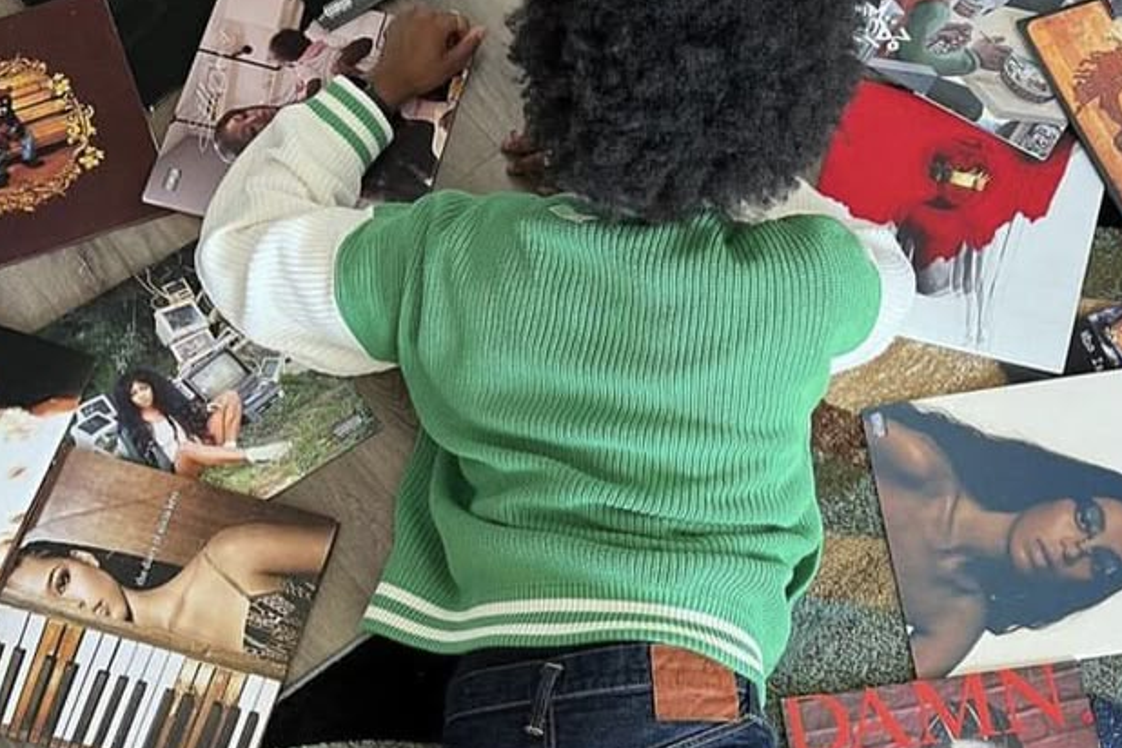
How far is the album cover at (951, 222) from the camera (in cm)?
103.1
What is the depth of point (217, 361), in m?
0.983
